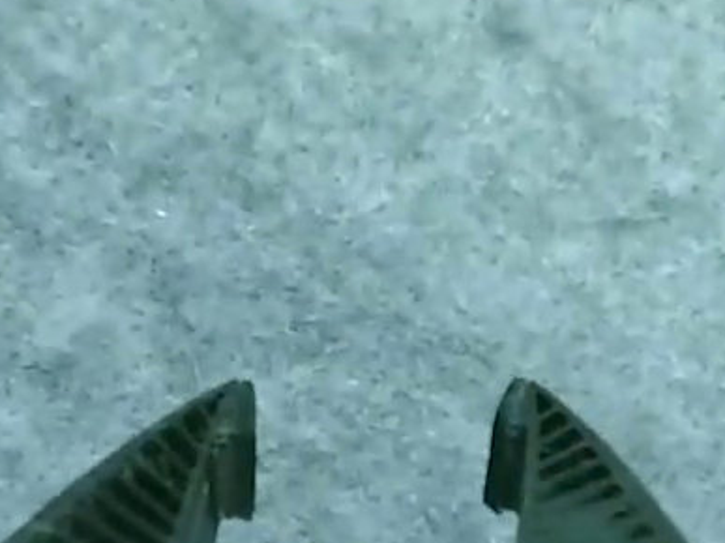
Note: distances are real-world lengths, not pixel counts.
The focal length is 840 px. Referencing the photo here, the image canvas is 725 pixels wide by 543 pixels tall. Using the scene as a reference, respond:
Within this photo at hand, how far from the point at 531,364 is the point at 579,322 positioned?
0.011 metres

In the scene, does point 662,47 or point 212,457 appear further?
point 662,47

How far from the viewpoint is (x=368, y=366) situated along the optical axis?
14.3 cm

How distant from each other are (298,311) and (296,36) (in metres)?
0.046

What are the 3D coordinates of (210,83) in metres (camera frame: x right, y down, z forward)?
(-0.025, -0.031, 0.139)

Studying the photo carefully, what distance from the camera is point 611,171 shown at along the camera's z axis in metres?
0.148

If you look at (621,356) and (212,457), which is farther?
(621,356)

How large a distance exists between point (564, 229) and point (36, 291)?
0.089m

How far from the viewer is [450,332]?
5.69 inches

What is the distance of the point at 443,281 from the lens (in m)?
0.144

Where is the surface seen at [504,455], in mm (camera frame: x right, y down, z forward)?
(19, 25, 115)

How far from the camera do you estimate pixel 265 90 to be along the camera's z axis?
140mm

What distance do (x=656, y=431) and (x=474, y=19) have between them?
78mm

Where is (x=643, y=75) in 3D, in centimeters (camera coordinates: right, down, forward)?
(4.9, -3.4, 14.9)

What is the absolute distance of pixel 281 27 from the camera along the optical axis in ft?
0.460

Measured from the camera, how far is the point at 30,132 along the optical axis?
0.444 feet

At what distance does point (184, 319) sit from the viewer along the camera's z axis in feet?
0.456

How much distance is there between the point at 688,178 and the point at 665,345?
2.9 centimetres

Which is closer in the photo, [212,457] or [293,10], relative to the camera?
[212,457]

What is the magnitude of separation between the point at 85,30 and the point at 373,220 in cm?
5.7

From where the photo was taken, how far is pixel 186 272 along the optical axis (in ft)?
0.455
